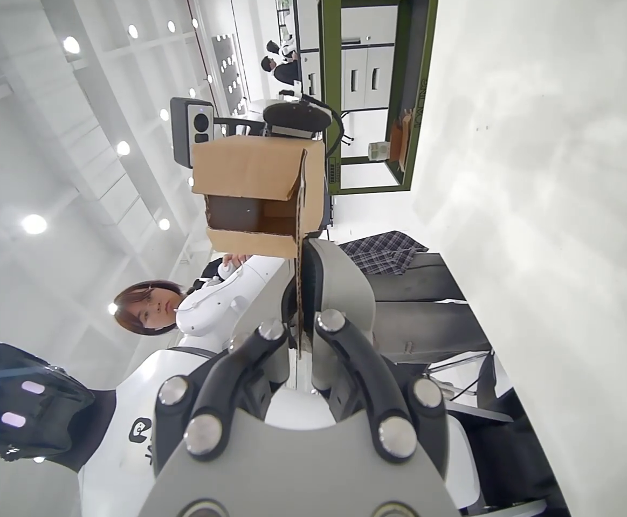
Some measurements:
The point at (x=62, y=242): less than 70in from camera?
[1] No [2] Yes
[1]

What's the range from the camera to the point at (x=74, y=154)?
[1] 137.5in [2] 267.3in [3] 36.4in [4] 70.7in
[1]

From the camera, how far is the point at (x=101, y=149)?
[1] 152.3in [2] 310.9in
[1]

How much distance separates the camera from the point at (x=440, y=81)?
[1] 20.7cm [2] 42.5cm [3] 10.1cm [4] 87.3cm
[2]

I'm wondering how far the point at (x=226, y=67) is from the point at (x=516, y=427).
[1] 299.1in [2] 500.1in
[1]

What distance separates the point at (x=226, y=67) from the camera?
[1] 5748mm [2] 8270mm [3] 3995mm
[1]

